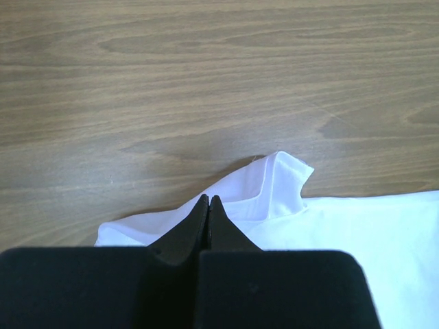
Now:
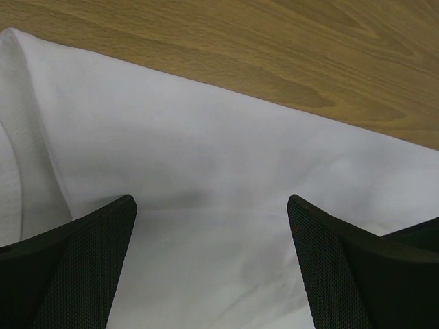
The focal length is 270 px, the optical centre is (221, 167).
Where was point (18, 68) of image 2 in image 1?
out of view
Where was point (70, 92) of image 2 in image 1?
out of view
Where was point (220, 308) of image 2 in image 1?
out of view
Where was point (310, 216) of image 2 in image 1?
on the gripper
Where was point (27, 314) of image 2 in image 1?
on the gripper
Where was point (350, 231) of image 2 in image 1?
on the gripper
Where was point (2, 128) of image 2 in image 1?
out of view
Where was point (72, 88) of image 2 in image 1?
out of view
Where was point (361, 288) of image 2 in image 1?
on the gripper
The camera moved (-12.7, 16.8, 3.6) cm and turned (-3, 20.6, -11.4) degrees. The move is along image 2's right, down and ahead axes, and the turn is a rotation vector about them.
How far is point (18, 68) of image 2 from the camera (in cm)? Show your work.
Match in image 1: out of view, so can't triangulate
Depth by eye ≈ 13.0 cm
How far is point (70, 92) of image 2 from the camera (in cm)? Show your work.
Match in image 1: out of view, so can't triangulate
Depth by eye ≈ 14.0 cm
